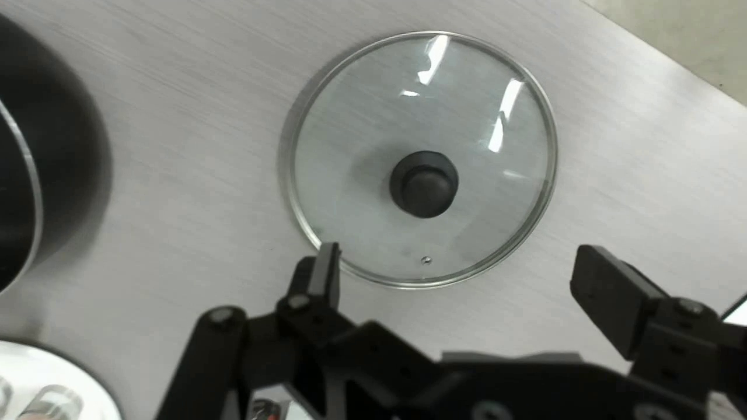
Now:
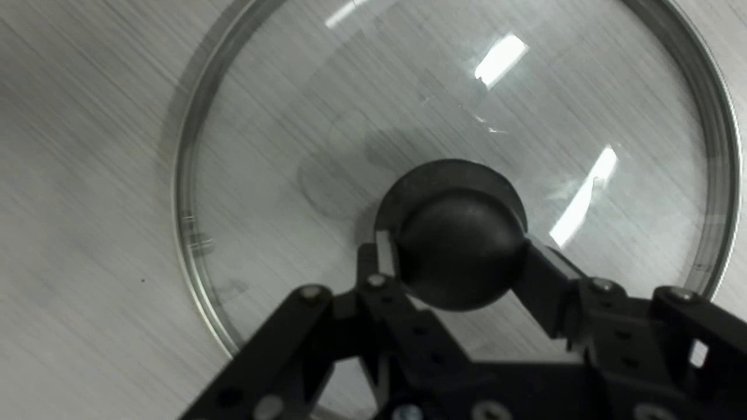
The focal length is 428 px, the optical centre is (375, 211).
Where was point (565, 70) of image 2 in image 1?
[445, 95]
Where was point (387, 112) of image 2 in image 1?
[367, 139]
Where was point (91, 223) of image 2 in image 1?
[243, 230]
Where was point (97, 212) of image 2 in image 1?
[244, 224]
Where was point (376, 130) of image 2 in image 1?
[364, 149]
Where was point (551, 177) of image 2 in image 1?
[454, 145]
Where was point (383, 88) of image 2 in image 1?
[361, 129]
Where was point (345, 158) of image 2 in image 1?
[354, 165]
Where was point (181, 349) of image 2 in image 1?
hidden
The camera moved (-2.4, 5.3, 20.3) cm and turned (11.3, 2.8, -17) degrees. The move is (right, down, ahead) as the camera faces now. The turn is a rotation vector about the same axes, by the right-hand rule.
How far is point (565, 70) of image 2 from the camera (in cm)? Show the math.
In image 1: (445, 95)
Lens distortion: small
Without the rotation = (445, 95) rotated by (-11.3, -2.8, 17) degrees = (440, 203)
Disparity in y = 203 − 70 = 133 px
Pixels from centre = 203 − 211 = -8 px
Depth = (focal length × move down − pixels from centre × move ahead) ÷ disparity = (428 × 5.3 − (-8) × 20.3) ÷ 133 = (2268.4 − (-162.4)) ÷ 133 = 2430.8 ÷ 133 = 18.3 cm
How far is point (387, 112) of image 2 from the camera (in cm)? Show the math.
In image 1: (367, 139)
Lens distortion: small
Without the rotation = (367, 139) rotated by (-11.3, -2.8, 17) degrees = (355, 221)
Disparity in y = 221 − 112 = 109 px
Pixels from centre = 221 − 211 = 10 px
Depth = (focal length × move down − pixels from centre × move ahead) ÷ disparity = (428 × 5.3 − 10 × 20.3) ÷ 109 = (2268.4 − 203) ÷ 109 = 2065.4 ÷ 109 = 18.9 cm
